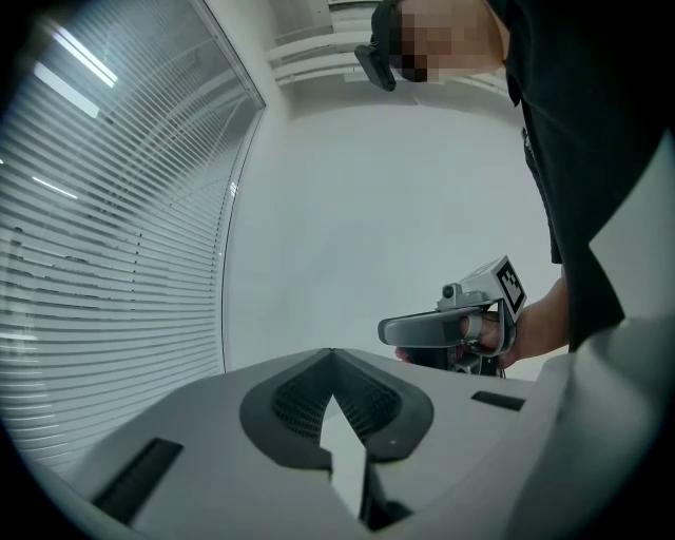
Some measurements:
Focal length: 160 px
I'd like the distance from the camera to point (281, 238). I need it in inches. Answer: 25.0in
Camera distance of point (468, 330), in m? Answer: 0.130m
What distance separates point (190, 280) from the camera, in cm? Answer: 39.5cm
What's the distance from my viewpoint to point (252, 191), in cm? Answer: 68.3cm
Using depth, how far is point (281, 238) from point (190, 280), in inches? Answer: 14.5in
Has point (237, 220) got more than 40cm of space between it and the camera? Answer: yes
